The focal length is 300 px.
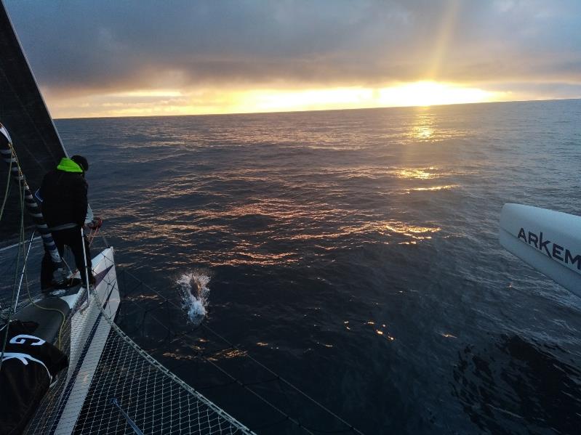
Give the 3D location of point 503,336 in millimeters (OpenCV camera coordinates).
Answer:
(7761, 4345, 10987)

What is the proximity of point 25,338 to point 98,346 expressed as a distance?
303 centimetres

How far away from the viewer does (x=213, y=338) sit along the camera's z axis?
11.0 m

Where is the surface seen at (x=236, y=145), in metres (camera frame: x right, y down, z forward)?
(-11.65, -15.56, 65.13)

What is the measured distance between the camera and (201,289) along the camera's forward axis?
13832 millimetres

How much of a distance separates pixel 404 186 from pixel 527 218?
69.2 ft

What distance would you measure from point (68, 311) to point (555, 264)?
14.4 m

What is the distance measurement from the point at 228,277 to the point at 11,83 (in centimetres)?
1040

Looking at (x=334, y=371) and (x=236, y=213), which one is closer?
(x=334, y=371)

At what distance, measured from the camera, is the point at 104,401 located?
7.59m

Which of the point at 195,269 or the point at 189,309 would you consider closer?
the point at 189,309

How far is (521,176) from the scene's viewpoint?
106 ft

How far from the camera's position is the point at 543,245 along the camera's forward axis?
1010 cm

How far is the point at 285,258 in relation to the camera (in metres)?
16.8

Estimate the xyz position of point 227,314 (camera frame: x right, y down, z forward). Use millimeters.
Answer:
(-2565, 3941, 12206)

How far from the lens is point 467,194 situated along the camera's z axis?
27534 mm

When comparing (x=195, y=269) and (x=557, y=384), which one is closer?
(x=557, y=384)

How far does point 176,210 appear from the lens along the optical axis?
2493cm

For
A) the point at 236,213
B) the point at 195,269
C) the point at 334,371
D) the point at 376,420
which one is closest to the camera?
the point at 376,420

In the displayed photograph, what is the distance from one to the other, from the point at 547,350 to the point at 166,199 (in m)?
27.7

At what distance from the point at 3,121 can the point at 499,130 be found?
3755 inches

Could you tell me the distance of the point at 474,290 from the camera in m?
13.7

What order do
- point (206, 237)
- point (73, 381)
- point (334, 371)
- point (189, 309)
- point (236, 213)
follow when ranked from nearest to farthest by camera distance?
point (73, 381), point (334, 371), point (189, 309), point (206, 237), point (236, 213)
